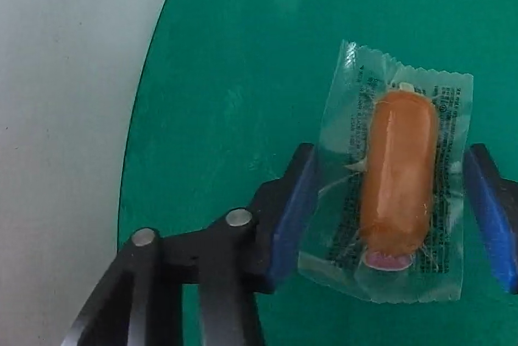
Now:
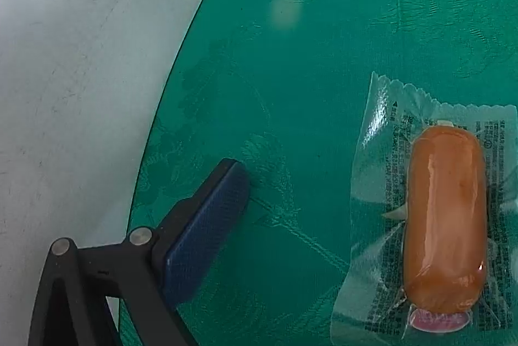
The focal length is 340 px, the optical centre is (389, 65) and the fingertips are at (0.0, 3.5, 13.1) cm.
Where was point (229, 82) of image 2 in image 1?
[212, 34]
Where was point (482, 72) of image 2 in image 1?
[447, 38]
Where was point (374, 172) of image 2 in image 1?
[341, 127]
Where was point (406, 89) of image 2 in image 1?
[373, 54]
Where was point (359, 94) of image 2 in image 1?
[331, 53]
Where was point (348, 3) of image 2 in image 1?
out of view
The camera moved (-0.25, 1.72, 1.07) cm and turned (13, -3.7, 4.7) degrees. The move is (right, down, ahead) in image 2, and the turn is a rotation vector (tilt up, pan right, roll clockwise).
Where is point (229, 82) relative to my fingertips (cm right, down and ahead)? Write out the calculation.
Same point in image 1: (212, 34)
Lens distortion: too large to triangulate
Estimated depth ≈ 13.8 cm
Right of the camera ≈ -7.1 cm
Down from the camera ≈ 0.7 cm
From the fingertips = (right, down, depth) - fingertips = (-7.1, 0.7, 13.8) - (0.0, 3.5, 13.1) = (-7.1, -2.8, 0.7) cm
Is that point where the fingertips would close? no
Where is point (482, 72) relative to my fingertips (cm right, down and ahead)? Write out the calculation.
Same point in image 1: (447, 38)
Lens distortion: small
Without the rotation = (447, 38) rotated by (-13, 3.7, -4.7) degrees = (471, 110)
Parallax in y = 110 - 72 = 38 px
Pixels from centre = 110 - 65 = 45 px
Depth = (focal length * move down - pixels from centre * move ahead) / parallax = (340 * 1.72 - 45 * 1.07) / 38 = (584.8 - 48.15) / 38 = 536.65 / 38 = 14.1 cm
Right of the camera = (x - centre x) * depth / focal length = (482 - 389) * 14.1 / 340 = 3.9 cm
Down from the camera = (y - centre y) * depth / focal length = (72 - 65) * 14.1 / 340 = 0.3 cm
From the fingertips = (right, down, depth) - fingertips = (3.9, 0.3, 14.1) - (0.0, 3.5, 13.1) = (3.9, -3.2, 1.0) cm
Is that point where the fingertips would close? no
